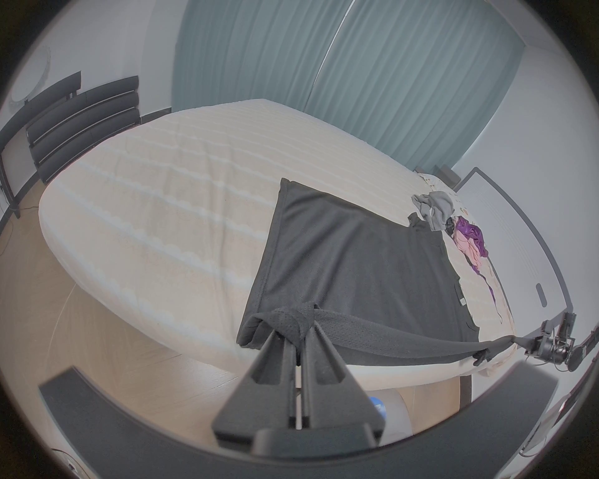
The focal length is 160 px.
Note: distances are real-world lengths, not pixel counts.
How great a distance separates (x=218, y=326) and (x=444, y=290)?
0.493 meters

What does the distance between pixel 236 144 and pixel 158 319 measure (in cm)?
42.2

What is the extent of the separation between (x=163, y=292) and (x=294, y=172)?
355 millimetres

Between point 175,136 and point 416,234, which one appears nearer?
point 175,136

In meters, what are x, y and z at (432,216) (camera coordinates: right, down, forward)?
(0.531, -0.094, 0.530)

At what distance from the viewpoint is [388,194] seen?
21.21 inches

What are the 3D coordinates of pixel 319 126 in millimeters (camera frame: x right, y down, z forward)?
(129, -703, 871)

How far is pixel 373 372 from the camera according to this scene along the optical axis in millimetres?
168

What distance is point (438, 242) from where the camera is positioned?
441mm

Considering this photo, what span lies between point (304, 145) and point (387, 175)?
45.2cm

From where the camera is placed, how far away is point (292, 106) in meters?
1.260

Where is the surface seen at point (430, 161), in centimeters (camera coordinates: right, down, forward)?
(142.6, -85.0, 134.8)

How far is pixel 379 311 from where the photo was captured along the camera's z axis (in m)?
0.223

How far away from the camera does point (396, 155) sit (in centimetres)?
141.6

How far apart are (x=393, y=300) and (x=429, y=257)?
0.244m

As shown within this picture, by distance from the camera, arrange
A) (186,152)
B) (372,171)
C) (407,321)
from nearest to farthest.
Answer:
(407,321) → (186,152) → (372,171)

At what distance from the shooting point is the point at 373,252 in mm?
300

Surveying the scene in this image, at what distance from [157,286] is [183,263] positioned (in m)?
0.042

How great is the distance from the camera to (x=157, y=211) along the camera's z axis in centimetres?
19.3

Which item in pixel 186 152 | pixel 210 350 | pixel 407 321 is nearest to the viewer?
pixel 210 350

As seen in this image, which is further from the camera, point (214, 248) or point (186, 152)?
point (186, 152)

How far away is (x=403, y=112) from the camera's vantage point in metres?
1.084

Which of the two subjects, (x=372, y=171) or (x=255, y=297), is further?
(x=372, y=171)
